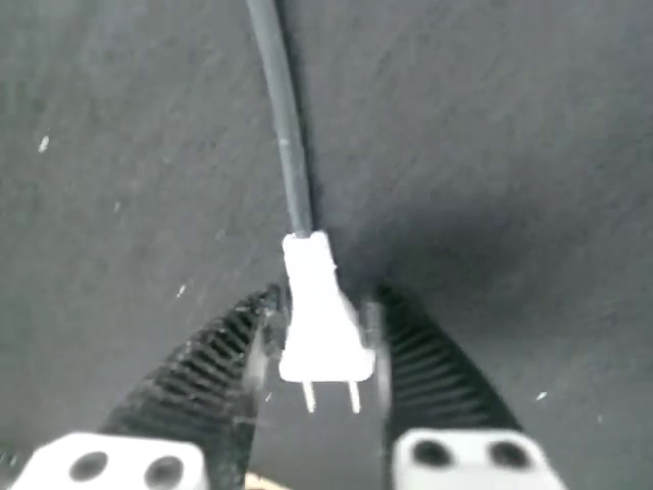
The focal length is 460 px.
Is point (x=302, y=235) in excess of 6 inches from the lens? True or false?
False
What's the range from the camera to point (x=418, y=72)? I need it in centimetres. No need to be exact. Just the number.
9
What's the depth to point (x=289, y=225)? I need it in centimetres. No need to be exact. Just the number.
11
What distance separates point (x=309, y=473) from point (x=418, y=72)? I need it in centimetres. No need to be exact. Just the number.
14
